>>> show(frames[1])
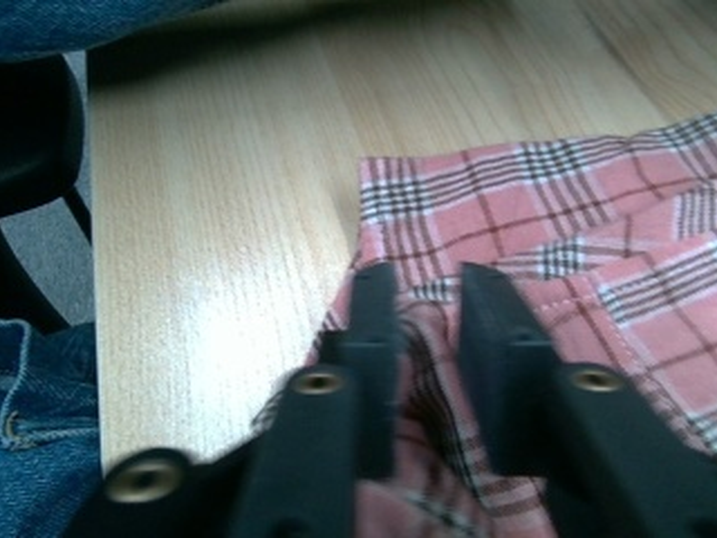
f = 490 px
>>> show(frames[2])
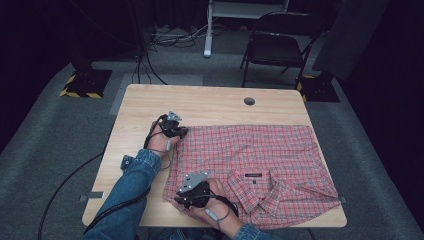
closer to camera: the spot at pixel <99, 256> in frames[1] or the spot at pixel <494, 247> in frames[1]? spot at pixel <494, 247> in frames[1]
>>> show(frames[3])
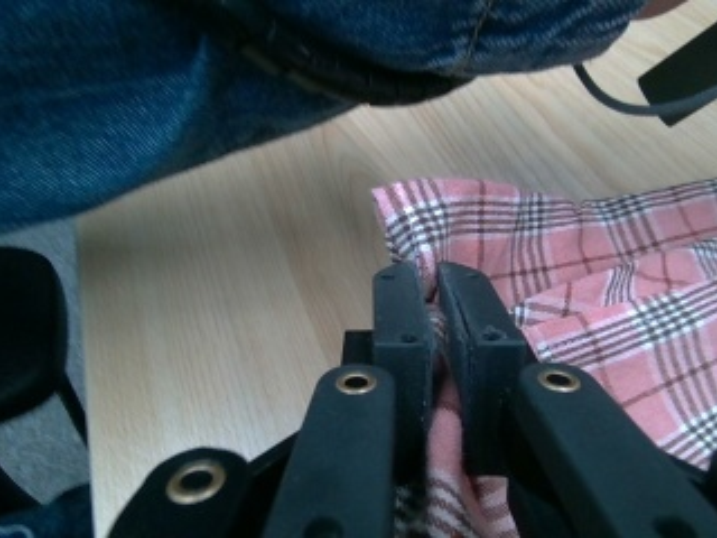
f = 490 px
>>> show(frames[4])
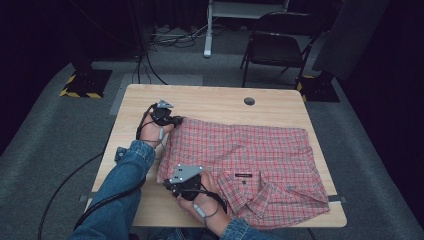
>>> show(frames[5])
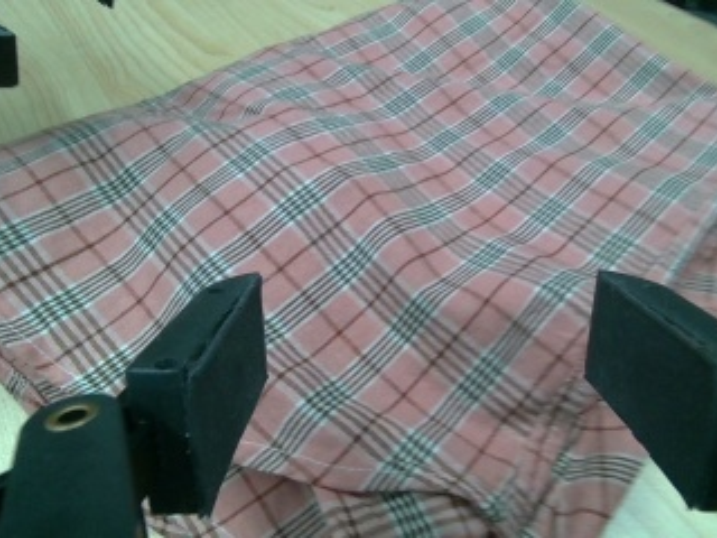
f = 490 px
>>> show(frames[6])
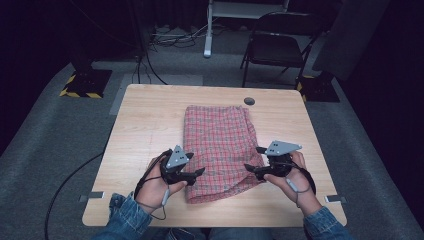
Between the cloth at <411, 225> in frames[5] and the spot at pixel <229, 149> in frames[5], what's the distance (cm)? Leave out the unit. 8
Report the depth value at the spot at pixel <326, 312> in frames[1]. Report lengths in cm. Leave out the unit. 12
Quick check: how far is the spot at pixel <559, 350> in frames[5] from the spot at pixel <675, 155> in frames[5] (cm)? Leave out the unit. 14
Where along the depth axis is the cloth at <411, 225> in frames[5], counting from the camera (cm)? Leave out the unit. 19
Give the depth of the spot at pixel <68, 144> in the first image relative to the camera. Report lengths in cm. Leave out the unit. 19
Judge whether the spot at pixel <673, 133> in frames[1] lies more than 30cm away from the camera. nope
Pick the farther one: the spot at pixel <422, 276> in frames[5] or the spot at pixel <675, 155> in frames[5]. spot at pixel <675, 155> in frames[5]
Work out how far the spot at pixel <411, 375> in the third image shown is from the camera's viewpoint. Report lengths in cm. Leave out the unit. 8
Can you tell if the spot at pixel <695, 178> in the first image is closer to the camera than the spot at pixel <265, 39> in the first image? yep
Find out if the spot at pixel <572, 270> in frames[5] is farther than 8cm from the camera yep
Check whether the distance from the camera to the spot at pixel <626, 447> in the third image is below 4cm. nope
